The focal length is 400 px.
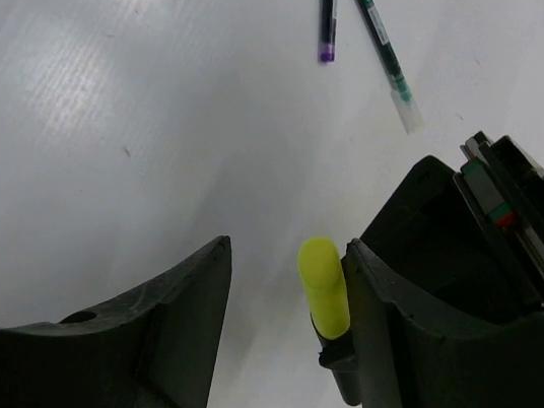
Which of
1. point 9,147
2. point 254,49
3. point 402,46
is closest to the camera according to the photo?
point 9,147

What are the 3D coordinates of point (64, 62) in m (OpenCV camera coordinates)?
(-0.099, -0.068, 0.195)

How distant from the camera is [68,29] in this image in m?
0.194

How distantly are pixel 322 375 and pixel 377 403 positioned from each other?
0.863 feet

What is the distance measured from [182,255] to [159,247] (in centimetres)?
1.5

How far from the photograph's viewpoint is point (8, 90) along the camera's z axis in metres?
0.185

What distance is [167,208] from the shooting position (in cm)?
23.4

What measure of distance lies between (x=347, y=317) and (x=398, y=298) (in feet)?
0.223

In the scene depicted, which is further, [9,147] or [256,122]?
[256,122]

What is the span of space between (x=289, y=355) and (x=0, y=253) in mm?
200

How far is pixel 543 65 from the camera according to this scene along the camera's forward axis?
0.483m

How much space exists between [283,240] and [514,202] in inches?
7.18

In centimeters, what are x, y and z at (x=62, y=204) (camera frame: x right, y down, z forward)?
(-10.3, 0.0, 20.4)

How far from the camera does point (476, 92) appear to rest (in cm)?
40.1

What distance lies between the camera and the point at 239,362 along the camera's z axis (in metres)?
0.278

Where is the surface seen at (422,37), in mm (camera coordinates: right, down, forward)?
(134, -148, 339)

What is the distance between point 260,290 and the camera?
280 millimetres

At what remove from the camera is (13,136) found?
0.188 m

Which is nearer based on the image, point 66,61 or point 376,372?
point 376,372

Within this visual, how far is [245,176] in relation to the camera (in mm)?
259

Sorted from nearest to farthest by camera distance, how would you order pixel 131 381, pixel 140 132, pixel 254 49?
pixel 131 381 < pixel 140 132 < pixel 254 49

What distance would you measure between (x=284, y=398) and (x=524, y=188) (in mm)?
250

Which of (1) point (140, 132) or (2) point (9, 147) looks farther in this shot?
(1) point (140, 132)
